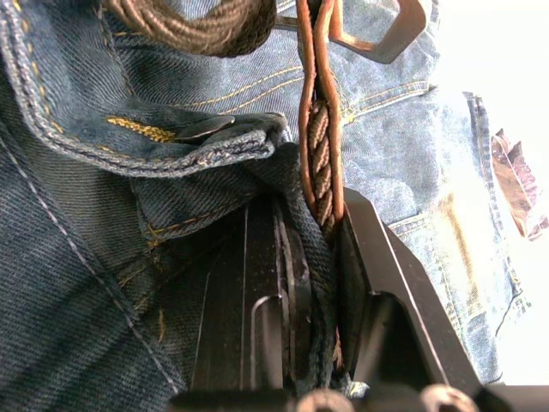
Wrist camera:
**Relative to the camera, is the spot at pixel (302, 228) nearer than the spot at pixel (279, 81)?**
Yes

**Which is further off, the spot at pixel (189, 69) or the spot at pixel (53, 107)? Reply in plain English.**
In this photo, of the spot at pixel (189, 69) and the spot at pixel (53, 107), the more distant one is the spot at pixel (189, 69).

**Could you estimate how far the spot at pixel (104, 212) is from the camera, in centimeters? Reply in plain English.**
Measured from the camera, the spot at pixel (104, 212) is 9 cm away.

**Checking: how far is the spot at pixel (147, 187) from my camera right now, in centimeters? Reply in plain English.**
From where the picture was taken, the spot at pixel (147, 187) is about 9 cm away.

